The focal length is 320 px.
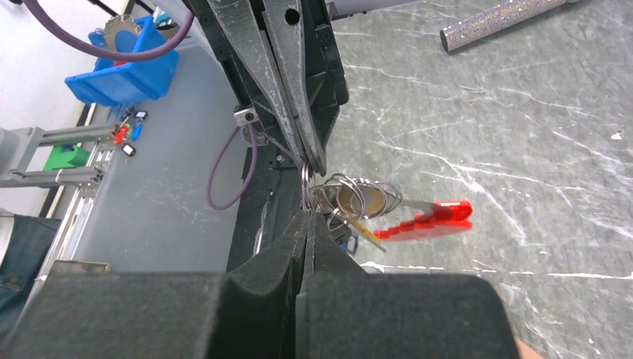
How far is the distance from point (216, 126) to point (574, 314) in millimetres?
647

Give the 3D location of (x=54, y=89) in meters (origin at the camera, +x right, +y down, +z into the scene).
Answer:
(-1.690, -0.558, 2.023)

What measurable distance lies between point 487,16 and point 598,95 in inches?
7.93

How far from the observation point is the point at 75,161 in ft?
2.568

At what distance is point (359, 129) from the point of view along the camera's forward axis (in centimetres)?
55.8

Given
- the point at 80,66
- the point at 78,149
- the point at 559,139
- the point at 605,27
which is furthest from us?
the point at 80,66

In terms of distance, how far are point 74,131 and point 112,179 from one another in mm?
214

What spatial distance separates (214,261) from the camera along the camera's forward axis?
0.543 meters

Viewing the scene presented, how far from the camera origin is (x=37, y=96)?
193.9 cm

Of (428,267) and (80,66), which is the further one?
(80,66)

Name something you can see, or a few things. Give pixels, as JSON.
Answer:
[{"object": "red clip", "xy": [425, 218]}]

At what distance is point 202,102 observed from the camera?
717 mm

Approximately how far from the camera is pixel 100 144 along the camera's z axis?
2.579ft

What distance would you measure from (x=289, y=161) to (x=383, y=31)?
318mm

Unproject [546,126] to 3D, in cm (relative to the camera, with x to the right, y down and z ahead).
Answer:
(31.8, -7.2, 45.5)

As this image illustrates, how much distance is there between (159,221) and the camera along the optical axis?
0.620 m

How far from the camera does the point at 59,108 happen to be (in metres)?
2.052

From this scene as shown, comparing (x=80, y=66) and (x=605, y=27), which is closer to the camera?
(x=605, y=27)
